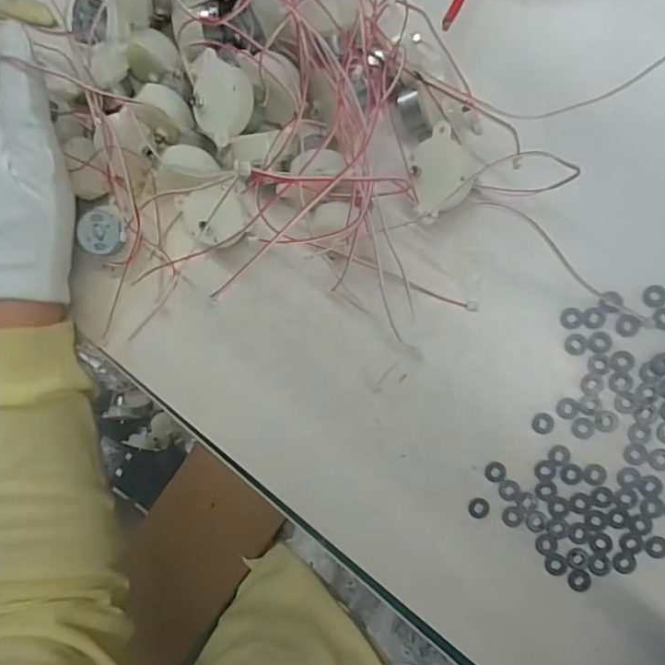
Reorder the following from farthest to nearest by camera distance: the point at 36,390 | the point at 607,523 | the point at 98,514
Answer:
the point at 98,514
the point at 36,390
the point at 607,523

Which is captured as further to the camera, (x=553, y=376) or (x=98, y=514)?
(x=98, y=514)

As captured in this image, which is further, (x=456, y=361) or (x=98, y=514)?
(x=98, y=514)

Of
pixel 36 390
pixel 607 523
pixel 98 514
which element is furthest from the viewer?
pixel 98 514

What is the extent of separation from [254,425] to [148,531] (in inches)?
13.36

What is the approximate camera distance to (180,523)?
1.798 ft

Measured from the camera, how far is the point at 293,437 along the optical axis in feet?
0.999

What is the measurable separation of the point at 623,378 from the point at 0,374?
1.063ft

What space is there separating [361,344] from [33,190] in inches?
7.37

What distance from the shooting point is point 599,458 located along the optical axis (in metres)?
0.269

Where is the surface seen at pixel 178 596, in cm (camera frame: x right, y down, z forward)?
(-15.4, 26.5, 51.2)

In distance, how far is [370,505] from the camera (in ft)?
0.943

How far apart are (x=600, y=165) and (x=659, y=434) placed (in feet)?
0.449

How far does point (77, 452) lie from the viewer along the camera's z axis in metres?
0.324

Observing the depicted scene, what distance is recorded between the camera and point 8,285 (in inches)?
11.54

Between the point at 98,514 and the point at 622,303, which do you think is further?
the point at 98,514

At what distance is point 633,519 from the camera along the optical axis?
26.2cm

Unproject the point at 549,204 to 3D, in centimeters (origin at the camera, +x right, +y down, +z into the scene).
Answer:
(11.2, -6.3, 29.5)

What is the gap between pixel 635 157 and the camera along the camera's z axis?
28.4 centimetres

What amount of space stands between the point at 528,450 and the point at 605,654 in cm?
10.4

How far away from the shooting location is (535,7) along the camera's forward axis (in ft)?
0.997

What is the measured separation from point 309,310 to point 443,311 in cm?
7.4

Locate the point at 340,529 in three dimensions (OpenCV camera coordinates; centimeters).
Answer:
(0.4, 11.0, 28.9)
